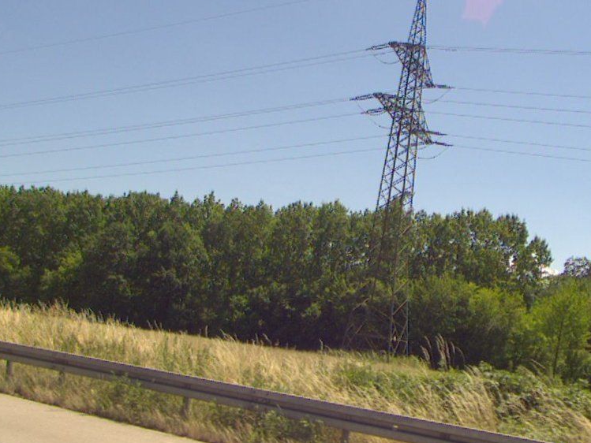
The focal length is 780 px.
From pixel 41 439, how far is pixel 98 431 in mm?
1190

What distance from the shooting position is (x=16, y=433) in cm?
869

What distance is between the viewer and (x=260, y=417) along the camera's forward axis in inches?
413

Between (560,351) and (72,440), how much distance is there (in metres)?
76.5

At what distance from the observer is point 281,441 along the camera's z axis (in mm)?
9597

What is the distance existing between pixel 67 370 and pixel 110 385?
0.85 m

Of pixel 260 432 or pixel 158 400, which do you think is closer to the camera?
pixel 260 432

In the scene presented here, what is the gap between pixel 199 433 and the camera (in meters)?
10.3

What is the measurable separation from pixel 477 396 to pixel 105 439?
518 cm

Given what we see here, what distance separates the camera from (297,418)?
10.1 meters

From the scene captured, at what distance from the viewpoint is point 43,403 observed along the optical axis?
37.8 ft

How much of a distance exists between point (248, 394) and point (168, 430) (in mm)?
1215

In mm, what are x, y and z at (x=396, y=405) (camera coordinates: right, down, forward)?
(1335, 2339, 10093)

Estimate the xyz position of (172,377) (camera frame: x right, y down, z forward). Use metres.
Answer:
(-1.80, 2.20, 11.19)

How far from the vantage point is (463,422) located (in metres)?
9.95

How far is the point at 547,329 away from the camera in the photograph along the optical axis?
7784cm

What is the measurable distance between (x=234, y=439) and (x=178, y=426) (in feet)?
3.24

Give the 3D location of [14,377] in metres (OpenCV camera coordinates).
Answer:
(-4.74, 2.53, 12.97)

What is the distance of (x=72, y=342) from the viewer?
45.8ft
